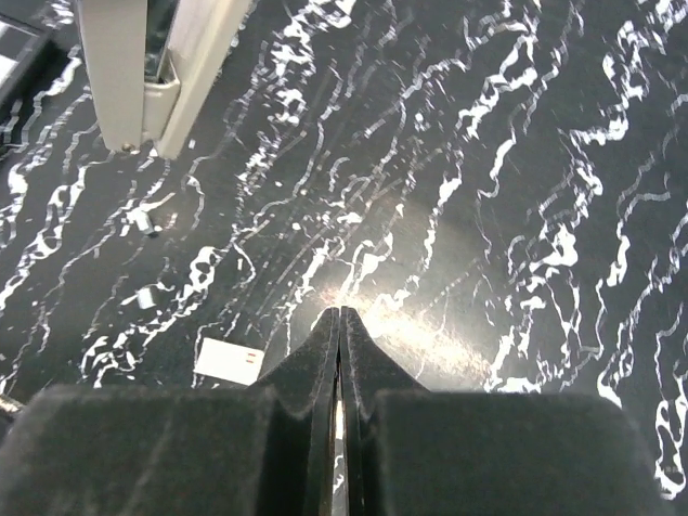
Along the viewing direction, how far away is the spot at pixel (132,138) in cm? 19.7 centimeters
How far is the spot at pixel (244,63) from where the picture was taken in cm? 46.5 centimeters
Depth estimate for the spot at pixel (526,36), please. (in cm) 47.1 centimeters
ok so the spot at pixel (200,53) and the spot at pixel (248,257), which one is further away from the camera in this shot The spot at pixel (248,257)
Roughly how far is the spot at pixel (244,63) from the spot at pixel (526,36) in the actual scene in cm? 31.4 centimeters
Tell me the distance from the viewpoint to the spot at pixel (553,143). (in cm) 43.7 centimeters
Where along the depth axis is the spot at pixel (644,176), counting from the camera in cm? 42.8 centimeters
